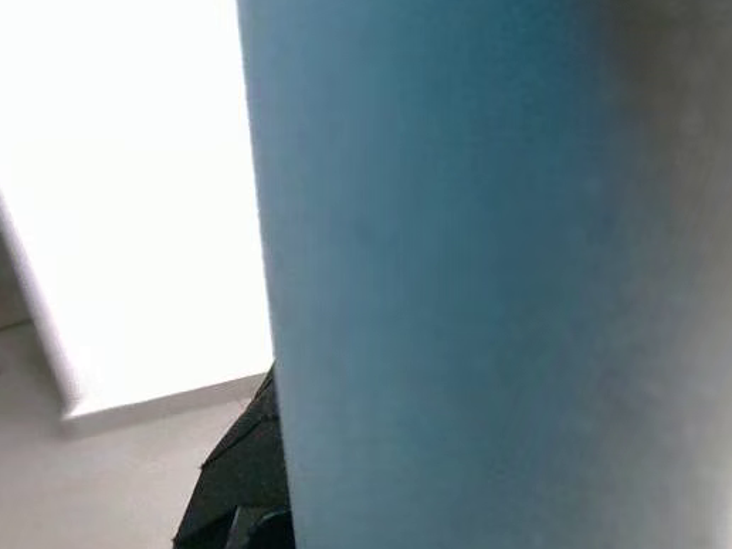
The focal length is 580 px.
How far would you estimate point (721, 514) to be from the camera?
54 mm

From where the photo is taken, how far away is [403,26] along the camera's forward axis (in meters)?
0.045

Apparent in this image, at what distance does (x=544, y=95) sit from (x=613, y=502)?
0.127ft

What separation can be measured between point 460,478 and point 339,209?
0.028 meters

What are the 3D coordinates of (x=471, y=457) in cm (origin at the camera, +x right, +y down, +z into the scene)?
(1.0, 1.8, 5.4)

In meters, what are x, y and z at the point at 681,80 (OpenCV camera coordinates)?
(0.025, -0.015, 0.044)

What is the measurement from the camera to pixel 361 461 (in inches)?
2.25

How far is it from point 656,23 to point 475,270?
0.024m

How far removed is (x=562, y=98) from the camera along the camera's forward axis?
0.045m

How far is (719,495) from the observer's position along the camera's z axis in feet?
0.176

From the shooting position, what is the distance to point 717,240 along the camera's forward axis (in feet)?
0.152

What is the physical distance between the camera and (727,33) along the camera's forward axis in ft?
0.141

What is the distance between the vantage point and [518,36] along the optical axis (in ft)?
0.144

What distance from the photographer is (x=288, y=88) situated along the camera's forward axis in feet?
0.157

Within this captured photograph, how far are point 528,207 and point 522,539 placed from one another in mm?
34

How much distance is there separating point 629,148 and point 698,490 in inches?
1.33

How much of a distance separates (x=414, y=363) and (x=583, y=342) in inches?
0.59

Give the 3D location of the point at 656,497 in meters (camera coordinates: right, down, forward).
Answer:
(0.028, 0.022, 0.053)
